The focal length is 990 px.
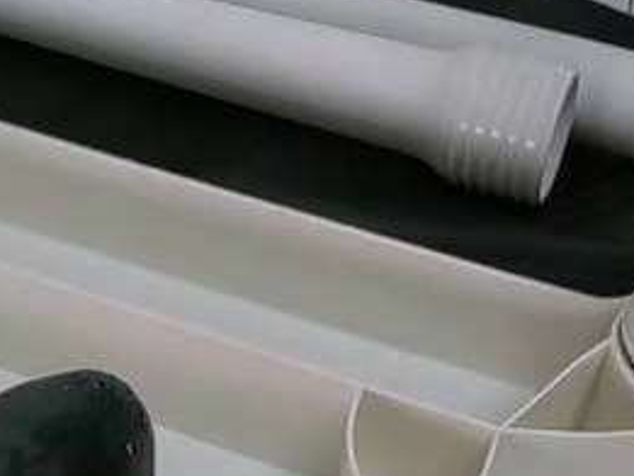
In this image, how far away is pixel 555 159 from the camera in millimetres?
348

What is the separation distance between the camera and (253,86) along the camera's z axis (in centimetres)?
36.6

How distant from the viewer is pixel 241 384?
9.37 inches

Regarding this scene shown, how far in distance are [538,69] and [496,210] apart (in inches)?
1.98

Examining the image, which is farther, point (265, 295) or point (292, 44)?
point (292, 44)

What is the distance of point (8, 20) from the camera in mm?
390

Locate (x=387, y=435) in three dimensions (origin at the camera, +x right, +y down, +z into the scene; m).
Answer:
(0.017, 0.047, 0.228)

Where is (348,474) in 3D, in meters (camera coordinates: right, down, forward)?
(0.007, 0.054, 0.220)

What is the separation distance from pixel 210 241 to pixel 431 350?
0.071 m

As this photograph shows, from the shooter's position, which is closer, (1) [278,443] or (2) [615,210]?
(1) [278,443]

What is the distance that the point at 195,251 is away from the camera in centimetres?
28.4

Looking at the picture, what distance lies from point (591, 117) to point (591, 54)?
24mm

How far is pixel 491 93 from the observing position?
33.2 cm

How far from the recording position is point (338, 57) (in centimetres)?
35.3

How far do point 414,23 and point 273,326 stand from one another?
6.24 inches

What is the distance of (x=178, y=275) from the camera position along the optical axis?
0.937 feet

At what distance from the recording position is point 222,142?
356mm

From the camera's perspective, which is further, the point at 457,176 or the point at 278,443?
the point at 457,176

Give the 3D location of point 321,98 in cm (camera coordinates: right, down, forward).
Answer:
(0.2, -5.0, 35.6)

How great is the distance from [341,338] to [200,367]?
2.07 inches
